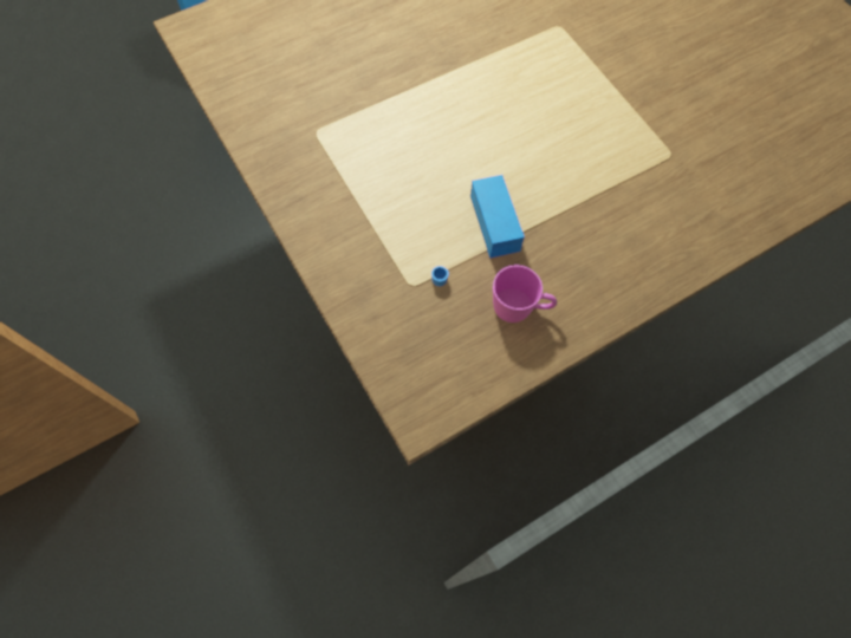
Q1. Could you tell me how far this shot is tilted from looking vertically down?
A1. Approx. 23°.

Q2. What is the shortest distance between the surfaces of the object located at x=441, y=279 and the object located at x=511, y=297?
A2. Approx. 9.0 cm.

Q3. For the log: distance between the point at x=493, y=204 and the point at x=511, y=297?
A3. Approx. 18.0 cm.

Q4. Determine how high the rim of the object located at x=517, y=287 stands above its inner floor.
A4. Approx. 7.4 cm.

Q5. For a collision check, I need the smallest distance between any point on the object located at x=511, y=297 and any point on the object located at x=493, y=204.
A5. Approx. 6.2 cm.

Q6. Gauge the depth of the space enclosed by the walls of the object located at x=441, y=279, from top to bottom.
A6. Approx. 2.2 cm.

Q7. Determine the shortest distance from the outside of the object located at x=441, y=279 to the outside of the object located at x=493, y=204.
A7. Approx. 9.1 cm.

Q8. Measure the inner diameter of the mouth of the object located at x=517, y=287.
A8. Approx. 8.3 cm.

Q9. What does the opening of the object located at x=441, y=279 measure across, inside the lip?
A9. Approx. 2.6 cm.

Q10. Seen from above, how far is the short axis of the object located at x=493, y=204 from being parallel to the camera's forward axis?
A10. Approx. 76°.

